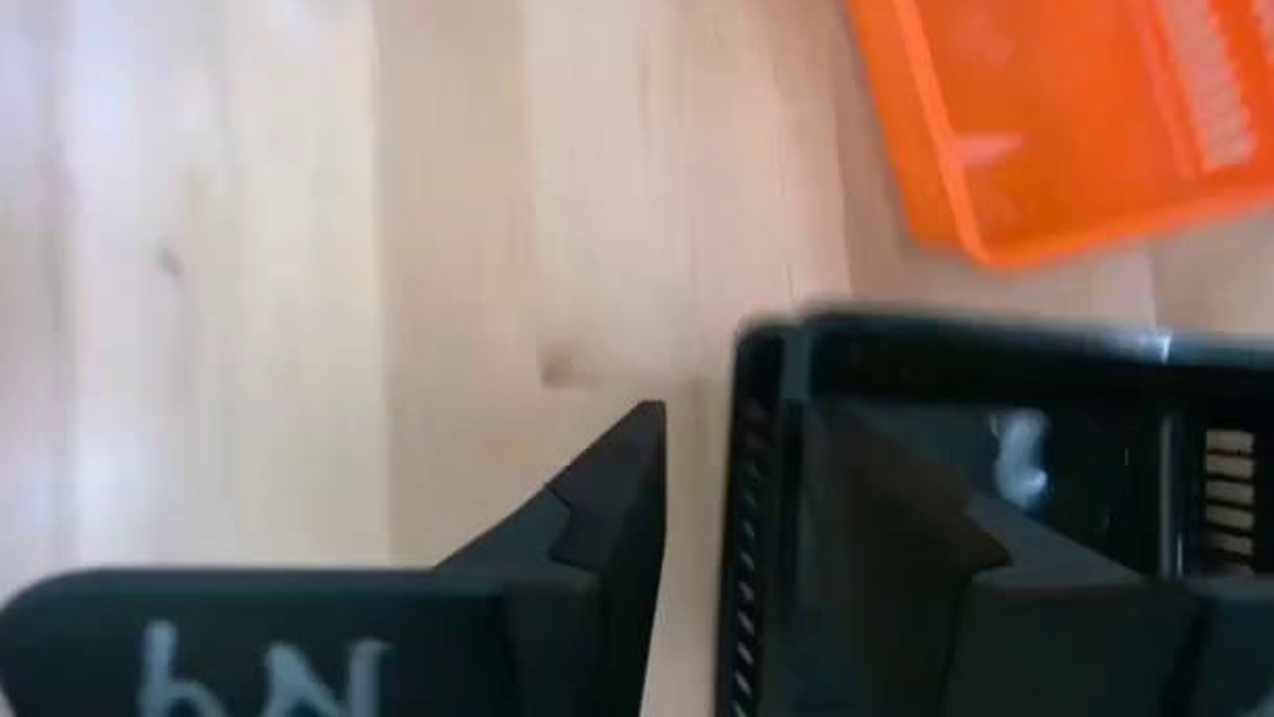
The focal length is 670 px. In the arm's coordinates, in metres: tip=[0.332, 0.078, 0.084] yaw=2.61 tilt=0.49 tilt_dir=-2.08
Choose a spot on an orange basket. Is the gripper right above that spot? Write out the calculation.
Orange basket: at (1111, 91)
Where the gripper would land: (708, 440)
Offset right in the picture ≈ 0.125 m
Offset up in the picture ≈ 0.107 m
Picture right, in the arm's axes = (cos(yaw), sin(yaw)) = (cos(2.61), sin(2.61)) = (-0.862, 0.507)
Picture up, in the arm's axes = (-sin(yaw), cos(yaw)) = (-0.507, -0.862)
Move = offset right × picture right + offset up × picture up = 0.125 × (-0.862, 0.507) + 0.107 × (-0.507, -0.862) = (-0.162, -0.029) m
Goal = tip + move = (0.332, 0.078) + (-0.162, -0.029) = (0.170, 0.049) m
Distance to move = √((-0.162)² + (-0.029)²) = 0.165 m
Lined up (within 0.02 m)? 0.165 ≥ 0.02, so no
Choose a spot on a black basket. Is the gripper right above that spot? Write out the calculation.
Black basket: at (1176, 489)
Where the gripper would land: (708, 440)
Offset right in the picture ≈ 0.137 m
Offset up in the picture ≈ -0.014 m
Picture right, in the arm's axes = (cos(yaw), sin(yaw)) = (cos(2.61), sin(2.61)) = (-0.862, 0.507)
Picture up, in the arm's axes = (-sin(yaw), cos(yaw)) = (-0.507, -0.862)
Move = offset right × picture right + offset up × picture up = 0.137 × (-0.862, 0.507) + (-0.014) × (-0.507, -0.862) = (-0.111, 0.082) m
Goal = tip + move = (0.332, 0.078) + (-0.111, 0.082) = (0.221, 0.160) m
Distance to move = √((-0.111)² + 0.082²) = 0.138 m
Lined up (within 0.02 m)? 0.138 ≥ 0.02, so no
